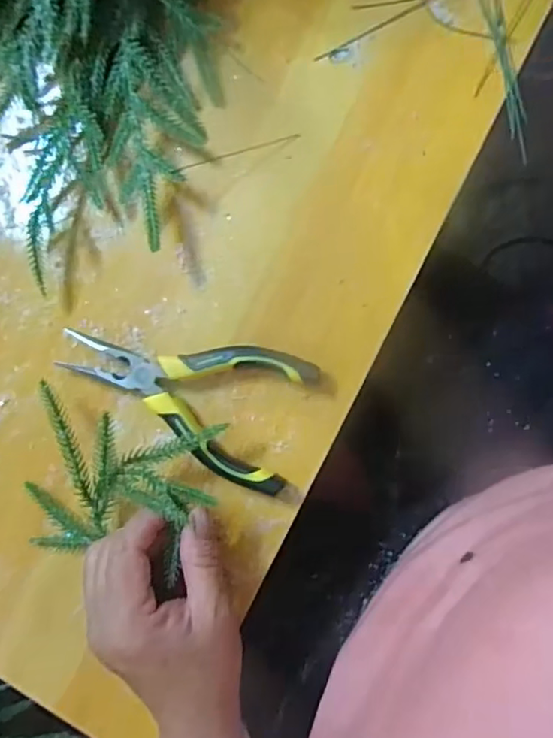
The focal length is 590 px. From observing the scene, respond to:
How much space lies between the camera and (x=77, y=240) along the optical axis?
0.380 metres

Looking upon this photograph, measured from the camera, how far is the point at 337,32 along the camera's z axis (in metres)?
0.358

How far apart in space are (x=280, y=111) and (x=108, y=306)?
6.39 inches

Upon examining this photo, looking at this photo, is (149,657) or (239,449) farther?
(239,449)

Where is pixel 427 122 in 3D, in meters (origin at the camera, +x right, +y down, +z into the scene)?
(0.089, -0.145, 0.347)

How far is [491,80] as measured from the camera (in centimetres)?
34.2

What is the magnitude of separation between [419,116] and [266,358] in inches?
6.67

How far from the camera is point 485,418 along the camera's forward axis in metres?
0.391

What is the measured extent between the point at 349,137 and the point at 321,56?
0.054 m

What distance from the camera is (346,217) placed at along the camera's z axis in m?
0.351

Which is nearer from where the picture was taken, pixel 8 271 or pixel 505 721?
pixel 505 721

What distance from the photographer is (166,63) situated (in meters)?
0.365

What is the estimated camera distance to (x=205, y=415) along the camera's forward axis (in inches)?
13.97

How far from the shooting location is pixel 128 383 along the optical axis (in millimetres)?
355

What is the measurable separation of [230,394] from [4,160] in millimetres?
219

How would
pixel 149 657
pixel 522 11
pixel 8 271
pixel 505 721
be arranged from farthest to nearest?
pixel 8 271, pixel 522 11, pixel 149 657, pixel 505 721

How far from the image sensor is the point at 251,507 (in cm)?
35.4

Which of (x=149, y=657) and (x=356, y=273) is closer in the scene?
(x=149, y=657)

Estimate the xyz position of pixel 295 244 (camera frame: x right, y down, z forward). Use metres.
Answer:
(0.012, -0.075, 0.355)

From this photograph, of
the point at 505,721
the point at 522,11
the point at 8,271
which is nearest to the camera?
the point at 505,721

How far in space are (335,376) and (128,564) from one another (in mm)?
153

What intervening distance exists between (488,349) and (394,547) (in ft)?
0.494

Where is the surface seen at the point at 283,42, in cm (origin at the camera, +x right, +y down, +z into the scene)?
(0.4, -20.2, 36.3)
